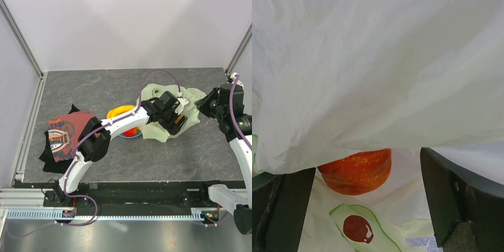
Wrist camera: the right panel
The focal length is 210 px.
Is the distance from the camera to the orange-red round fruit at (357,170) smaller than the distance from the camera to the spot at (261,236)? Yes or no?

No

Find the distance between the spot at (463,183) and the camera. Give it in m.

I'd say 0.085 m.

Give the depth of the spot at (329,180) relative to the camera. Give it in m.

Close to 0.147 m.

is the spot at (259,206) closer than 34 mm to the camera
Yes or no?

No

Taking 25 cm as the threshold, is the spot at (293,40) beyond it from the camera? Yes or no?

No

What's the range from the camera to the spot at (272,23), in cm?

The camera is 17.6 cm from the spot at (272,23).

